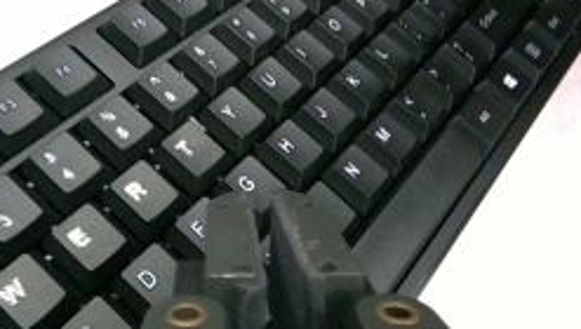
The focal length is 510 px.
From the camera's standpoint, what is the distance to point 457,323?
16.4 centimetres

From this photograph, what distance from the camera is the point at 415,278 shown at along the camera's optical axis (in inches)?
5.91

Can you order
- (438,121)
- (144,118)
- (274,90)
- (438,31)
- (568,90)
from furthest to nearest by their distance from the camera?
(568,90), (438,31), (438,121), (274,90), (144,118)

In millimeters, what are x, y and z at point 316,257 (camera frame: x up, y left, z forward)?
(-15, -4, 81)

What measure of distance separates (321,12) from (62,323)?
136mm

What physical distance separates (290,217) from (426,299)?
0.090m

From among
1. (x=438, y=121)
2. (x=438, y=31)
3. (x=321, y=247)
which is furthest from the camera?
(x=438, y=31)

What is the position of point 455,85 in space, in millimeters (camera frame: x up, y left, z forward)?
(27, -56, 189)

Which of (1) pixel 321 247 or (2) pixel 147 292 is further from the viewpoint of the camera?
(2) pixel 147 292

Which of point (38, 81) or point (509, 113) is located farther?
point (509, 113)

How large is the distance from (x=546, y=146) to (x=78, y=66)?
0.181m

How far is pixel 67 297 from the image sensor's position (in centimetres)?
11.0

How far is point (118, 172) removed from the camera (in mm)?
133

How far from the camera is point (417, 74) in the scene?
18.6 cm

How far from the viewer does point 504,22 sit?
218 millimetres

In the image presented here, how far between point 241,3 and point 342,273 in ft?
0.411

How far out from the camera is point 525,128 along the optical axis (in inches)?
7.80

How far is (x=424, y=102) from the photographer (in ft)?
0.590

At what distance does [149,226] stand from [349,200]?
0.058 metres

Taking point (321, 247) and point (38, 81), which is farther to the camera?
point (38, 81)

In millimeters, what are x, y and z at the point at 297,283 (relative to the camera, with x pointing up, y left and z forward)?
(-19, -1, 82)

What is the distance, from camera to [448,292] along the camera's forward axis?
0.169m

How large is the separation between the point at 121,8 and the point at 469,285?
143 mm
